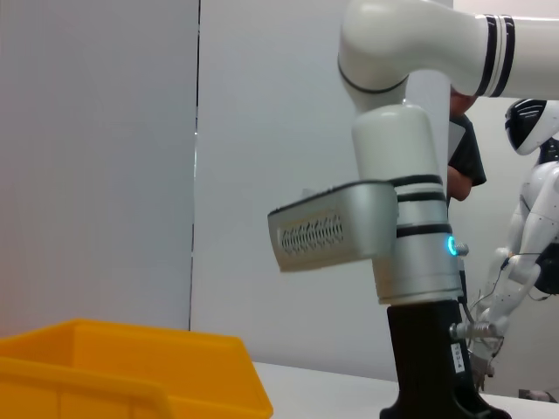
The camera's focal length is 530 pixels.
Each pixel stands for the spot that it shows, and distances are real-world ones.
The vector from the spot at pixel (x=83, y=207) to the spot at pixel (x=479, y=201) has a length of 2.120 meters.
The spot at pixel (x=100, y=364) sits 0.518 meters from the camera.
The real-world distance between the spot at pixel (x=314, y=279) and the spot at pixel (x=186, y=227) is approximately 0.225 meters.
